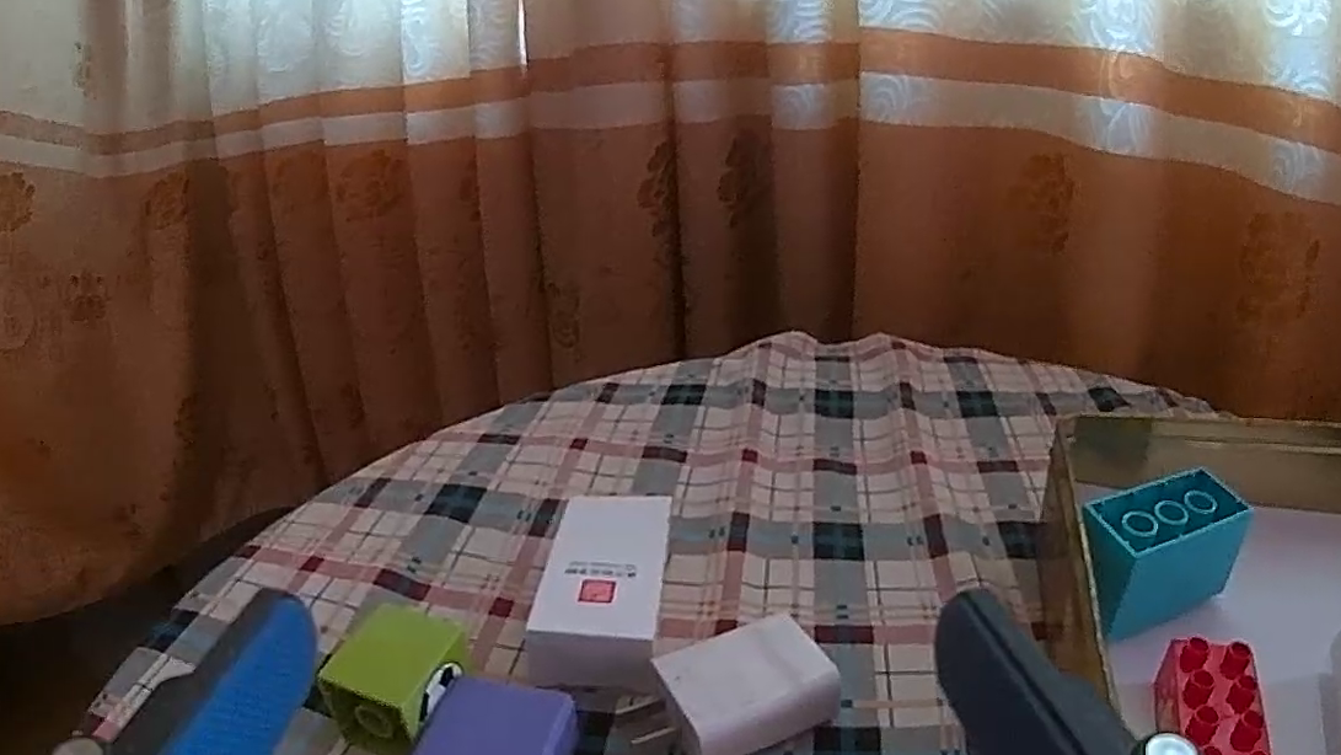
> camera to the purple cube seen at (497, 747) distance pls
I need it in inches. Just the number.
7.4
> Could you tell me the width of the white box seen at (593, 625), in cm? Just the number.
4.0
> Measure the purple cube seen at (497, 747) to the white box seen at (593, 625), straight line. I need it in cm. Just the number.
5.0
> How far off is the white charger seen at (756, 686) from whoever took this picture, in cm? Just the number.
20.0
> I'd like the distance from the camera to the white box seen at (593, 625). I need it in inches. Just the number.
8.8
